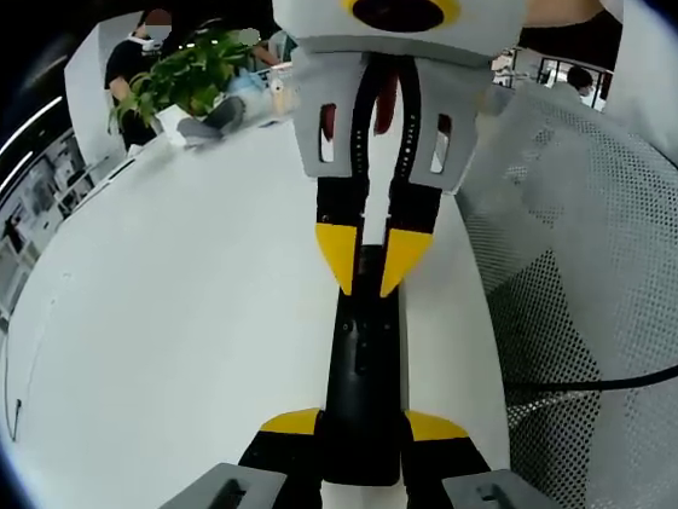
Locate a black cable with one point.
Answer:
(643, 380)

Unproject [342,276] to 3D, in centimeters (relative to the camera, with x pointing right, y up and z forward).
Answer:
(0.2, -1.1, 13.3)

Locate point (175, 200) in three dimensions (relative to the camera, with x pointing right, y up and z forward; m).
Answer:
(-0.242, 0.087, 0.317)

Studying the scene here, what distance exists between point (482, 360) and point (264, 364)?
134 mm

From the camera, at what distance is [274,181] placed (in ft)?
0.987

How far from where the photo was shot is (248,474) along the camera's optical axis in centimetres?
5.2

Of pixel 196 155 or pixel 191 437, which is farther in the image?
pixel 196 155

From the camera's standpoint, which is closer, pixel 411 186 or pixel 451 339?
pixel 411 186

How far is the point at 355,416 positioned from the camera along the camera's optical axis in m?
0.105

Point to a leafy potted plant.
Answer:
[184, 82]

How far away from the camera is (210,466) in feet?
0.309

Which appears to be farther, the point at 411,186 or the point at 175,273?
the point at 175,273

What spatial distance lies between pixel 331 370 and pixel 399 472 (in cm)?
6.4

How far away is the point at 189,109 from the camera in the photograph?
0.459 m

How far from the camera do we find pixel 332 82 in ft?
0.289

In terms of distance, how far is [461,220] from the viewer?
0.221 meters

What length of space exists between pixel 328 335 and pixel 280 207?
15.4 centimetres

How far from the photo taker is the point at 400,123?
0.454 m

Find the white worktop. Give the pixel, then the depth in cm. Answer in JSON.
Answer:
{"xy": [172, 336], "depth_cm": 15.9}

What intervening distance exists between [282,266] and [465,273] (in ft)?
0.464
